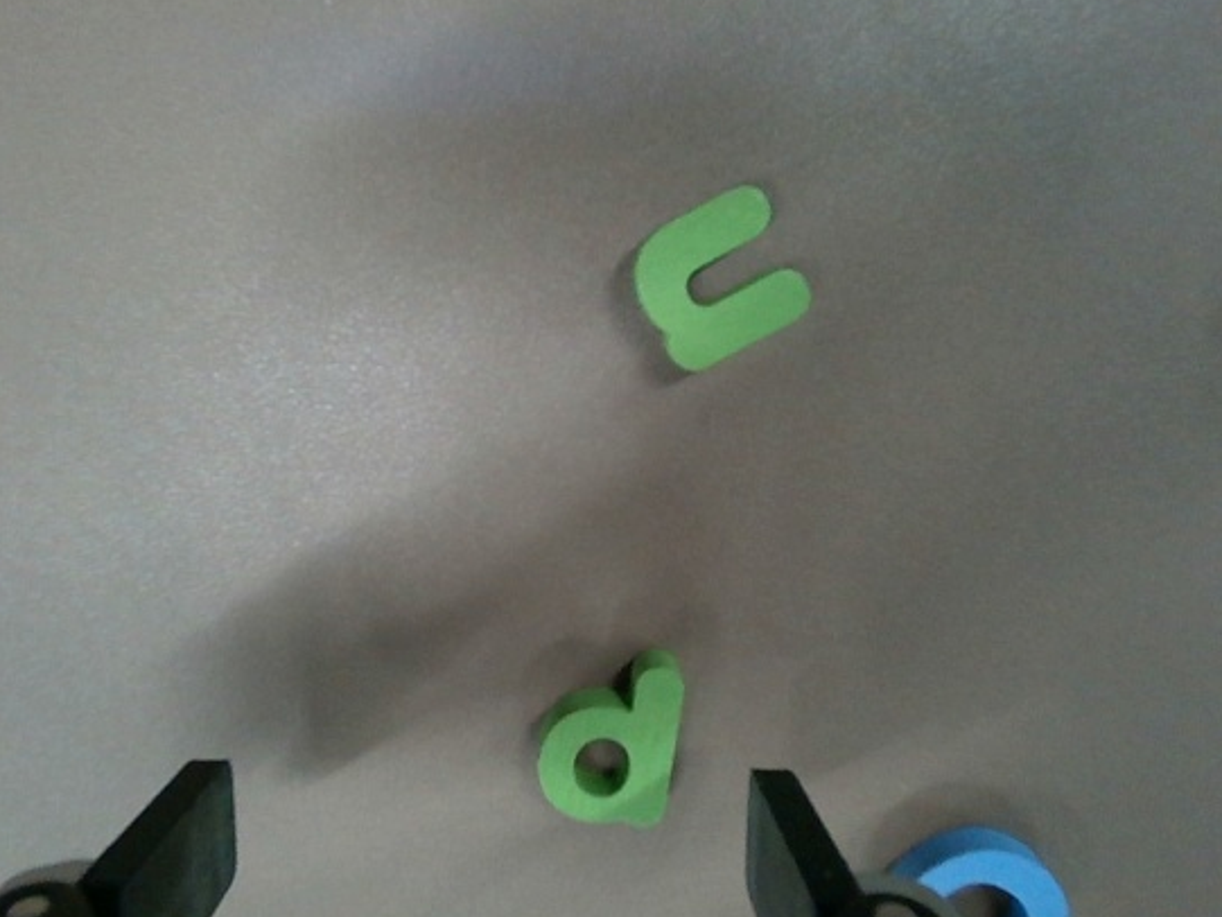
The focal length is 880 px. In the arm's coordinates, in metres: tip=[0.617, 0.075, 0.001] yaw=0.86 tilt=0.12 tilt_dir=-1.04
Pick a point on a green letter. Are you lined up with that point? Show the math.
Green letter: pixel (633, 796)
Going straight down, the gripper lands at: (494, 798)
Offset right in the image: about 0.026 m
Offset up in the image: about 0.005 m
Image right, in the arm's axes = (cos(yaw), sin(yaw)) = (cos(0.86), sin(0.86)) = (0.652, 0.758)
Image up, in the arm's axes = (-sin(yaw), cos(yaw)) = (-0.758, 0.652)
Move = offset right * image right + offset up * image up = 0.026 * (0.652, 0.758) + 0.005 * (-0.758, 0.652) = (0.013, 0.023) m
Target = tip + move = (0.617, 0.075) + (0.013, 0.023) = (0.630, 0.098) m
Length of the move = sqrt(0.013^2 + 0.023^2) = 0.026 m
Lined up (within 0.02 m)? 0.026 >= 0.02, so no
